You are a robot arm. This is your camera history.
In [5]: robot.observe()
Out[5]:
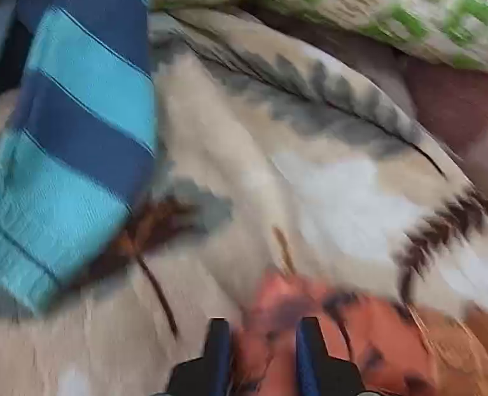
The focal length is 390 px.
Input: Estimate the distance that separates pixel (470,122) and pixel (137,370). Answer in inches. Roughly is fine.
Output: 16 in
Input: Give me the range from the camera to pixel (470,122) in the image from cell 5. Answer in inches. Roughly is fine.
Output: 15 in
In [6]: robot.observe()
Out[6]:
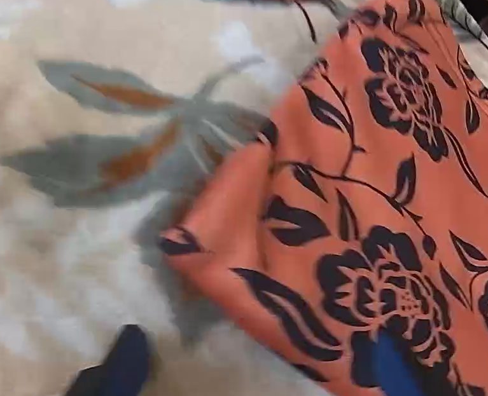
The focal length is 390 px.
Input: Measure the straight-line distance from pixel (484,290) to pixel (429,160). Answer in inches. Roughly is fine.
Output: 3 in
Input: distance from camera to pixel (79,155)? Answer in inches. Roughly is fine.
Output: 6 in
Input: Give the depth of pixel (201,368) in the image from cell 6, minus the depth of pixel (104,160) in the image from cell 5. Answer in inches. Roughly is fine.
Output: -3 in
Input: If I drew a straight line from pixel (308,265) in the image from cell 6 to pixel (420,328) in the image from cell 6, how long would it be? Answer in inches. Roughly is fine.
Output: 2 in
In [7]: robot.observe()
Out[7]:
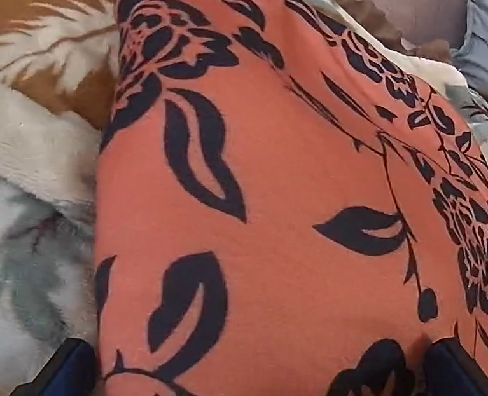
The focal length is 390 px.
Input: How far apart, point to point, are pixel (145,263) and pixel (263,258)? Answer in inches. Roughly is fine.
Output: 1 in
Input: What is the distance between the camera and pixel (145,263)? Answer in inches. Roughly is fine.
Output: 3 in
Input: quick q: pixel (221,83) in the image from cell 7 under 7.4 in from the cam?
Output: Yes
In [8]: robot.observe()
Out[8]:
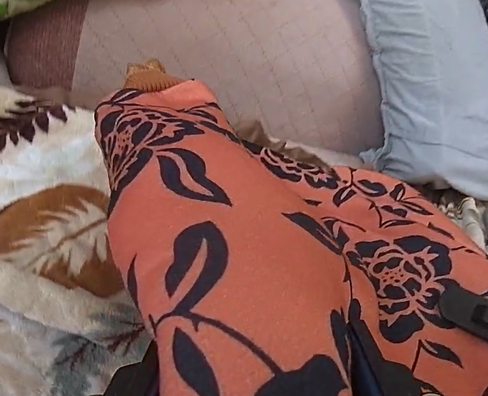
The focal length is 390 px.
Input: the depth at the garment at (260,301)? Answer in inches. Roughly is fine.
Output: 4 in
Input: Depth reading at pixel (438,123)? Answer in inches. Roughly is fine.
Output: 19 in
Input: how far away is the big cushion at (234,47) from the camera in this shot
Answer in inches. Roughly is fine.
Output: 19 in
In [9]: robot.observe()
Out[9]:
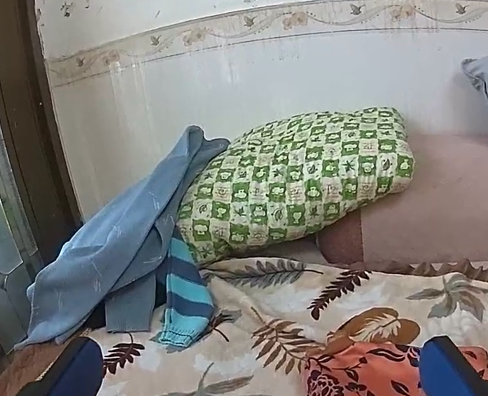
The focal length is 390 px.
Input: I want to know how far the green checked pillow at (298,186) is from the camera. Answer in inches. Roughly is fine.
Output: 30 in
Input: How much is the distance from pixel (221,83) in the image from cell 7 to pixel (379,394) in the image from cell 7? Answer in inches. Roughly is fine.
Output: 4 in
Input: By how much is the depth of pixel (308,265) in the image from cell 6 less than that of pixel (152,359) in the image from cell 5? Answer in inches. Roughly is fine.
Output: 1 in
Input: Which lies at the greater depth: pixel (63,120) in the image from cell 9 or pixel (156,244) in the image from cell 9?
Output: Pixel (63,120) in the image from cell 9
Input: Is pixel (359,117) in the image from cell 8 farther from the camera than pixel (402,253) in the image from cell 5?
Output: Yes
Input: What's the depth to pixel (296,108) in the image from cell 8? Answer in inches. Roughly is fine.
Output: 22 in
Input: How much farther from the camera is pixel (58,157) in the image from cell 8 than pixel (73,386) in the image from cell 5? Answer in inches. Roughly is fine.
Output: 6 in
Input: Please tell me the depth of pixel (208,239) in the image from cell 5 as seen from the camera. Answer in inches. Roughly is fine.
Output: 8 in
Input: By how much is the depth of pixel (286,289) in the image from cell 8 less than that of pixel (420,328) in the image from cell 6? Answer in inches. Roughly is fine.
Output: 2 in
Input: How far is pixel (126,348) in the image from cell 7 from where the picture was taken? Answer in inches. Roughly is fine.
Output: 3 in
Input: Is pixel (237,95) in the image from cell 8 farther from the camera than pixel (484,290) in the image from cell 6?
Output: Yes
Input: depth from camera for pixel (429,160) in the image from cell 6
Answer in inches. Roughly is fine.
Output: 8 in
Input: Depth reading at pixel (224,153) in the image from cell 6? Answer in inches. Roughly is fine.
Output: 7 in
